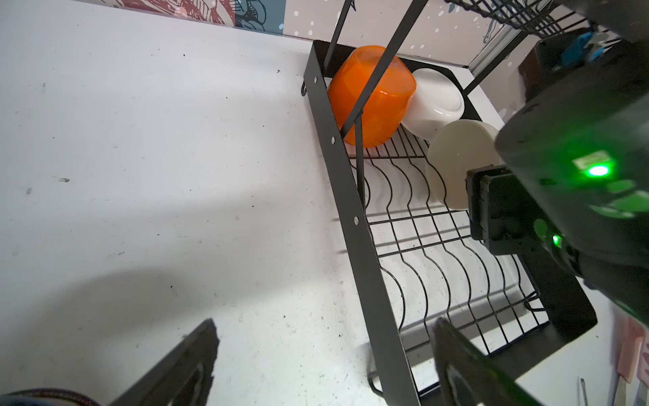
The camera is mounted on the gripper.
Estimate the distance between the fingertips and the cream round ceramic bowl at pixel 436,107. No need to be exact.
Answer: About 34 centimetres
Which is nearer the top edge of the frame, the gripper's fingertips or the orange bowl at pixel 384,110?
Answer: The orange bowl at pixel 384,110
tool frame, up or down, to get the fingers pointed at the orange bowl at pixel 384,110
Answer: Up
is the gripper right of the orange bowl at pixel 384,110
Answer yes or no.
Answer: No
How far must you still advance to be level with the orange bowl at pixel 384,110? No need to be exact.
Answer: About 23 centimetres
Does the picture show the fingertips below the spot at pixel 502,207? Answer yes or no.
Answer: Yes
